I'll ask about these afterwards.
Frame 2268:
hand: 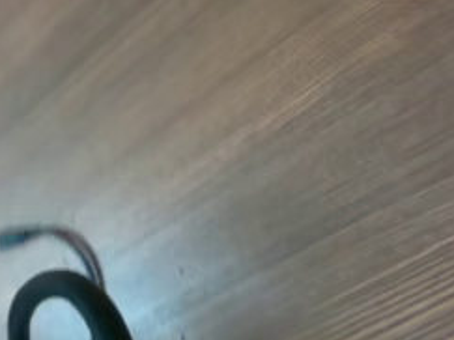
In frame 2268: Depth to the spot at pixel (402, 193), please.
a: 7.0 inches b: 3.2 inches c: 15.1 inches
c
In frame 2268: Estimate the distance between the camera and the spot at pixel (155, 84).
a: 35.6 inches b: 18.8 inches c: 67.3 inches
b
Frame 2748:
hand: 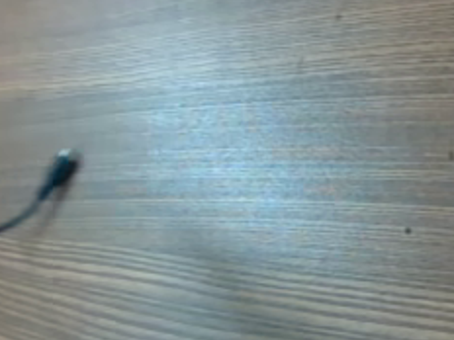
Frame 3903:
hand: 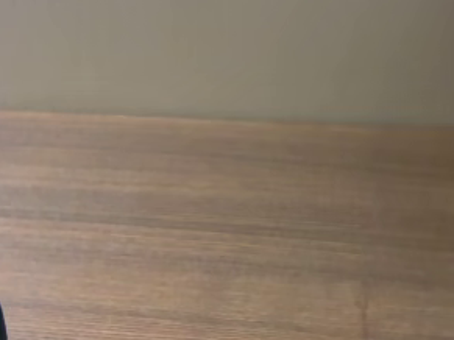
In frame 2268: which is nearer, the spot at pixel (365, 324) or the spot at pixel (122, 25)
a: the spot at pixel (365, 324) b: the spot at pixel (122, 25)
a
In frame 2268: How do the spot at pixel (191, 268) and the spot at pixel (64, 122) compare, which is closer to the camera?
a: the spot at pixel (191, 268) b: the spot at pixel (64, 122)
a
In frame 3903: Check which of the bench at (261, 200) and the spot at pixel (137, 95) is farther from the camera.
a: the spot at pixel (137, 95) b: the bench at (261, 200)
a
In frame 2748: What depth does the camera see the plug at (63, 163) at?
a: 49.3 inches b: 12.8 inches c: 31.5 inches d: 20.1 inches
d
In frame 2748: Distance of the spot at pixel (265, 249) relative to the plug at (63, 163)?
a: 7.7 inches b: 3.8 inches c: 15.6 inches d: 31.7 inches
a
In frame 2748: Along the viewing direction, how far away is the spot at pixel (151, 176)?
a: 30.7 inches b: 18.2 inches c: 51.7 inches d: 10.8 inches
b
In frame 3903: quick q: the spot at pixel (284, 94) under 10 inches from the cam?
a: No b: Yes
a
